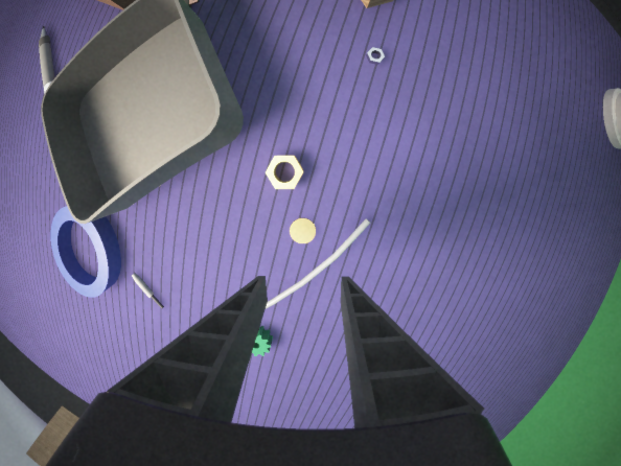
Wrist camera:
is the surface at (131, 152) behind the plug at (145, 288) depth-wise
(yes/no)
No
What depth does the camera see the nut at (273, 171) at? Reply in plain English.
The depth of the nut at (273, 171) is 20.4 centimetres.
Along the viewing direction, how far away is the gear at (262, 342)? Reply in plain English.
The gear at (262, 342) lies at roughly 24.5 centimetres from the camera.
I want to know how far the bin at (137, 107) is from the camera. Reply in plain English.
The camera is separated from the bin at (137, 107) by 19.7 centimetres.
Is the coin at (302, 230) in excess of 13 centimetres from the lens? (yes/no)
Yes
What's the range from the camera to the surface at (272, 23)? Reply in plain English.
The surface at (272, 23) is at a depth of 18.0 centimetres.
Report the depth value at the surface at (250, 366). Reply in plain English.
In this image, the depth of the surface at (250, 366) is roughly 27.6 centimetres.
